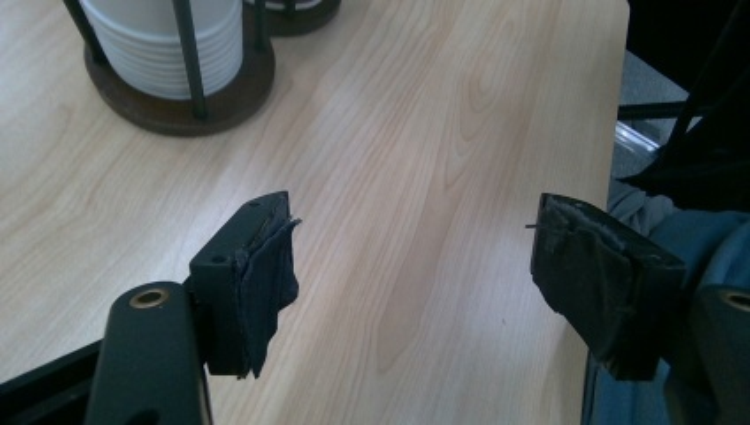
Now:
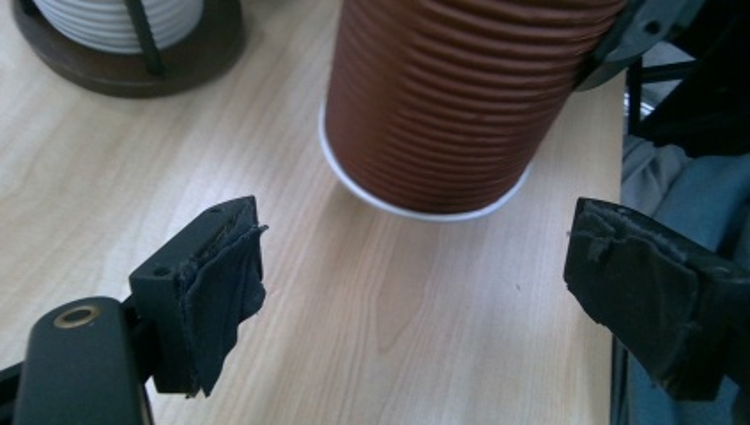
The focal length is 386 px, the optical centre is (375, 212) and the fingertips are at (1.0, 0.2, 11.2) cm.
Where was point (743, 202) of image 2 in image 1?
[708, 253]
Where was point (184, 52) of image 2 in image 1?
[225, 98]
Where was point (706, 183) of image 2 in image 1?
[680, 234]
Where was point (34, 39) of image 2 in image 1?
[100, 84]
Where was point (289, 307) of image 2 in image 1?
[302, 329]
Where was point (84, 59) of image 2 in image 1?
[140, 103]
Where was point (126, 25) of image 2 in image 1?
[180, 77]
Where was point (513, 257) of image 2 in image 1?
[501, 294]
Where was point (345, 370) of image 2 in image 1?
[348, 387]
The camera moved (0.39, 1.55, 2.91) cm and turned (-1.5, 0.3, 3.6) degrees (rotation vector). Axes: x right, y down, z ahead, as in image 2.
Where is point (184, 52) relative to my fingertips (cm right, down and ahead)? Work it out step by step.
In image 1: (225, 98)
Lens distortion: small
With the camera's turn undone = (225, 98) rotated by (1.5, -0.3, -3.6) degrees = (214, 97)
Disparity in y = 97 - 52 = 45 px
Pixels from centre = 97 - 212 = -115 px
Depth = (focal length * move down - pixels from centre * move ahead) / disparity = (386 * 1.55 - (-115) * 2.91) / 45 = (598.3 - (-334.65)) / 45 = 932.95 / 45 = 20.7 cm
Right of the camera = (x - centre x) * depth / focal length = (184 - 375) * 20.7 / 386 = -10.2 cm
Down from the camera = (y - centre y) * depth / focal length = (52 - 212) * 20.7 / 386 = -8.6 cm
Offset = (right, down, depth) - fingertips = (-10.2, -8.6, 20.7) - (1.0, 0.2, 11.2) = (-11.2, -8.8, 9.5) cm
Would the fingertips close on that exact spot? no
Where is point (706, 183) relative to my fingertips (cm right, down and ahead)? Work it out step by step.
In image 1: (680, 234)
Lens distortion: small
With the camera's turn undone = (680, 234) rotated by (1.5, -0.3, -3.6) degrees = (677, 205)
Disparity in x = 677 - 706 = -29 px
Pixels from centre = 677 - 375 = 302 px
Depth = (focal length * move right - pixels from centre * move ahead) / disparity = (386 * 0.39 - 302 * 2.91) / (-29) = (150.54 - 878.82) / (-29) = -728.28 / (-29) = 25.1 cm
Right of the camera: about 21.9 cm
Down from the camera: about -1.9 cm
Offset = (right, down, depth) - fingertips = (21.9, -1.9, 25.1) - (1.0, 0.2, 11.2) = (20.9, -2.1, 13.9) cm
Would the fingertips close on that exact spot? no
